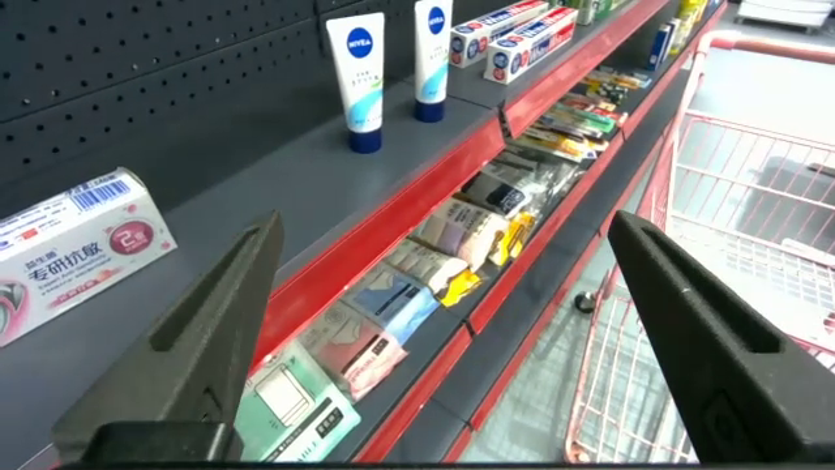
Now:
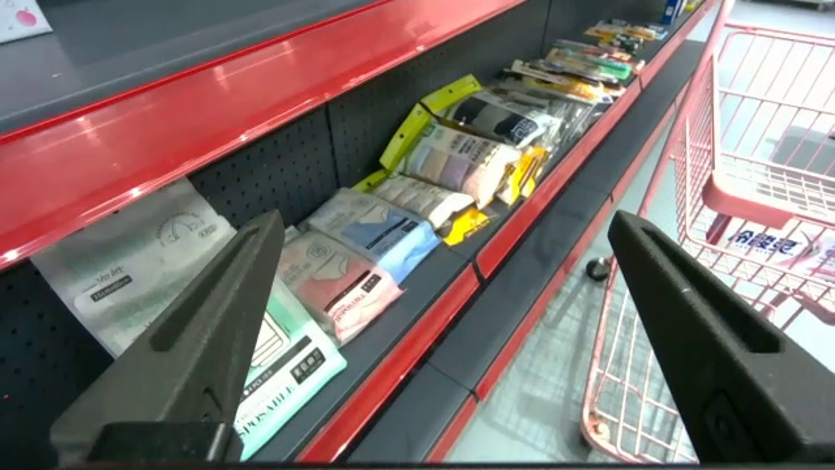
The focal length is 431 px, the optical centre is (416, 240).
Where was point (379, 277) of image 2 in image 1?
[386, 341]
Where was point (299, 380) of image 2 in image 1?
[322, 435]
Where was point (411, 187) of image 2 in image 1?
[414, 252]
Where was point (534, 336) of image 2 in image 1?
[525, 367]
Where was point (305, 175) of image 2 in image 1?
hidden
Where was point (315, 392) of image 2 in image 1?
[335, 444]
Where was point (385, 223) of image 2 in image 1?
[391, 290]
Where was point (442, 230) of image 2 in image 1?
[441, 292]
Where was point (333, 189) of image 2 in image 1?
hidden
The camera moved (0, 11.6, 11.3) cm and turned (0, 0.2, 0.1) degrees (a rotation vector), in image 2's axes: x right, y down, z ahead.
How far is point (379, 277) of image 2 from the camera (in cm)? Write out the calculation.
In image 1: (386, 341)
Lens distortion: small
Corrected for the turn = (386, 341) rotated by (0, -0.2, -0.1) degrees = (385, 341)
Disparity in y = 341 - 277 = 64 px
Pixels from centre = 341 - 240 = 101 px
Depth = (focal length * move down - pixels from centre * move ahead) / disparity = (431 * 11.6 - 101 * 11.3) / 64 = (4999.6 - 1141.3) / 64 = 3858.3 / 64 = 60.3 cm
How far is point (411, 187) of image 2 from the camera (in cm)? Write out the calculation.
In image 1: (414, 252)
Lens distortion: small
Corrected for the turn = (414, 252) rotated by (0, -0.2, -0.1) degrees = (413, 252)
Disparity in y = 252 - 187 = 65 px
Pixels from centre = 252 - 240 = 12 px
Depth = (focal length * move down - pixels from centre * move ahead) / disparity = (431 * 11.6 - 12 * 11.3) / 65 = (4999.6 - 135.6) / 65 = 4864 / 65 = 74.8 cm
